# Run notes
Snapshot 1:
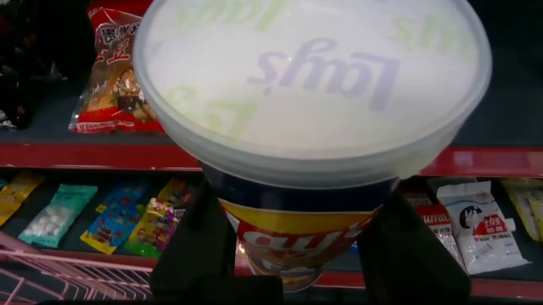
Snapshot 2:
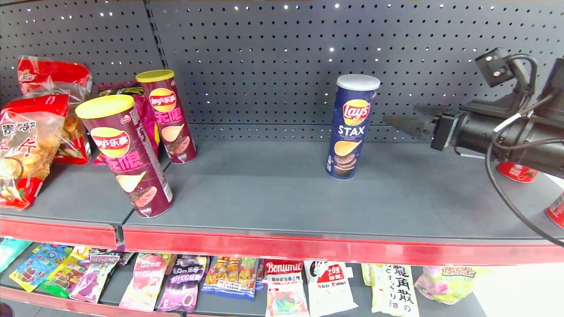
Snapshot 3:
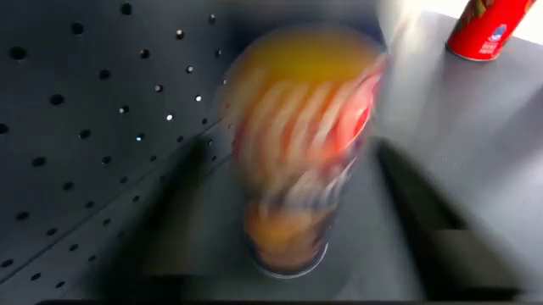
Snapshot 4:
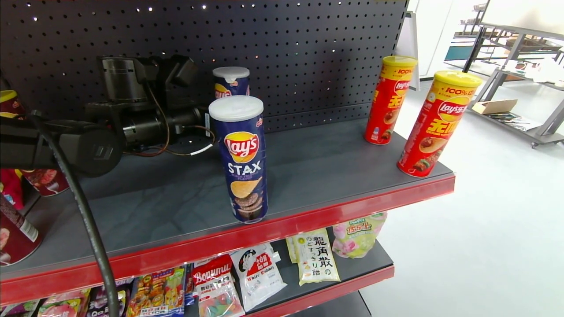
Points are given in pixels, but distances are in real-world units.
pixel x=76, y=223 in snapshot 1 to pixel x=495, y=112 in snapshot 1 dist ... 1.04 meters
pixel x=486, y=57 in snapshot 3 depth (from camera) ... 0.37 meters
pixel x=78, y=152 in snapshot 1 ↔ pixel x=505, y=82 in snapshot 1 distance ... 0.70 meters
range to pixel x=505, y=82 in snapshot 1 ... 0.44 meters
